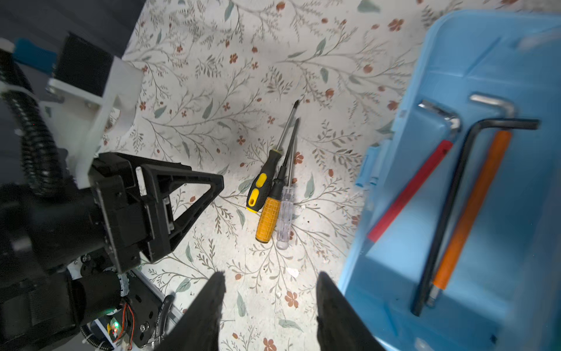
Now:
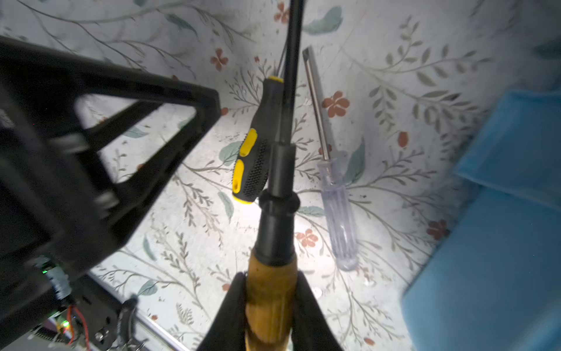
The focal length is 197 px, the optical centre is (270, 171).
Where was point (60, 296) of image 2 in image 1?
[122, 294]
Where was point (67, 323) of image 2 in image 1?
[117, 323]
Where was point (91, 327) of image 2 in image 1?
[136, 324]
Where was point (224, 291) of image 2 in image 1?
[237, 280]
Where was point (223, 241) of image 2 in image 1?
[238, 241]
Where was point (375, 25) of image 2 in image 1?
[311, 123]
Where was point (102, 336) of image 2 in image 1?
[144, 329]
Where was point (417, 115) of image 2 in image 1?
[335, 161]
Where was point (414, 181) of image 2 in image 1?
[340, 194]
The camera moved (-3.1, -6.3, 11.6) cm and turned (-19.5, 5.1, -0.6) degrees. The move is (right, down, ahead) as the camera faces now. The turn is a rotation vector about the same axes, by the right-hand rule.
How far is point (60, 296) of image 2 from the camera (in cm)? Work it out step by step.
Match in image 1: (122, 294)
Lens distortion: small, but non-square pixels can throw off triangulation
Estimated depth ≈ 22.7 cm
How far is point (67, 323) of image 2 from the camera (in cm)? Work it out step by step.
Match in image 1: (117, 323)
Lens distortion: small, but non-square pixels can throw off triangulation
Estimated depth ≈ 24.8 cm
